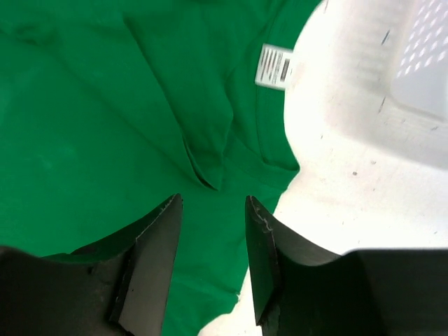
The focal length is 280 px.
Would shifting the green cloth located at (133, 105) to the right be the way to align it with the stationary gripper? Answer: Yes
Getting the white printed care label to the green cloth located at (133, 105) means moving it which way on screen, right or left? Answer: Left
